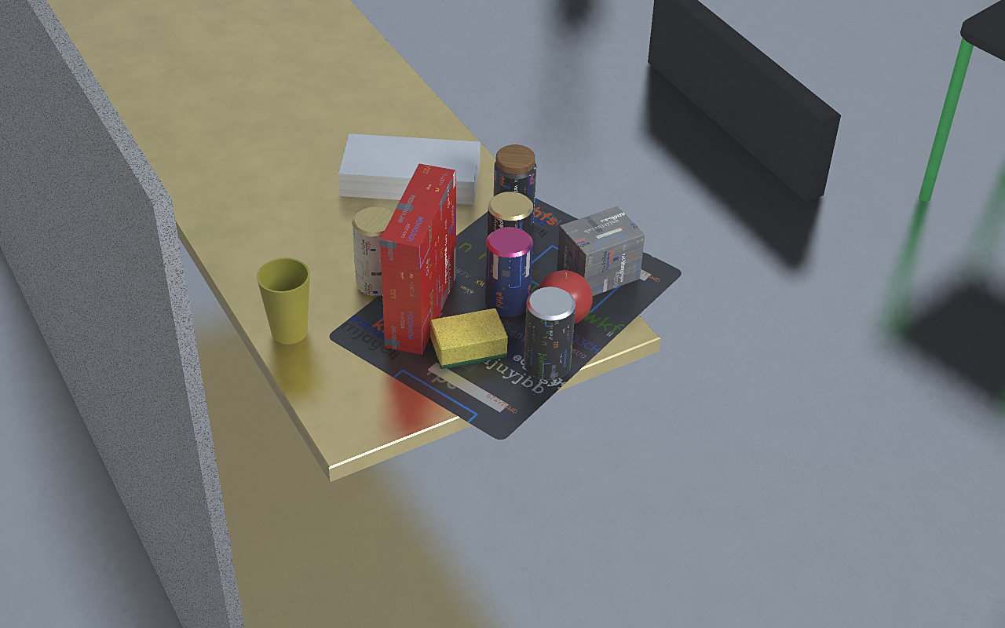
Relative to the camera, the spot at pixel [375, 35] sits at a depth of 8.7 ft.
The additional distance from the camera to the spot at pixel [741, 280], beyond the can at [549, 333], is 4.0 ft.
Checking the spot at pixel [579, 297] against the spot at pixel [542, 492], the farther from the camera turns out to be the spot at pixel [542, 492].
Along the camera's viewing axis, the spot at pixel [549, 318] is 6.4 ft out.
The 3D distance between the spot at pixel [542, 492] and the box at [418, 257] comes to 3.0 ft.
